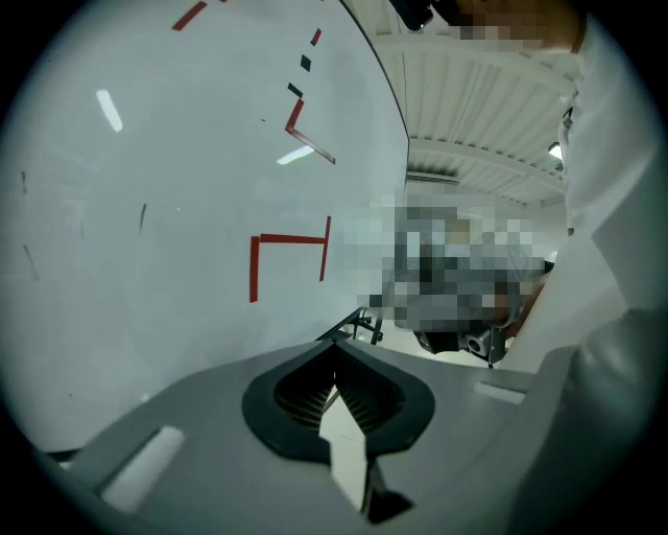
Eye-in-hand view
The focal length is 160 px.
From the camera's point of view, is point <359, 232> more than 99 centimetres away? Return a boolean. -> False
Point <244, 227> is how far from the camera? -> Around 15.4 centimetres.
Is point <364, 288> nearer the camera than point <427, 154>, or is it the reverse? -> Point <364, 288>.
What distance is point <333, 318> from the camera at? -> Around 37.8 centimetres.
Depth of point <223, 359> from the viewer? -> Around 15.2 centimetres.
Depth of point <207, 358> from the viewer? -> Around 13.3 centimetres.
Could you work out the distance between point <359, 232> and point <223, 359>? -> Around 37.9 centimetres.
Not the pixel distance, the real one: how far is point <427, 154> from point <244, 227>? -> Around 349.8 centimetres.
